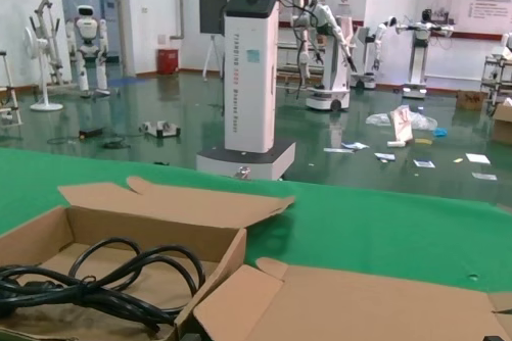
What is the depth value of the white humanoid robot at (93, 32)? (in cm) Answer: approx. 523.2 centimetres
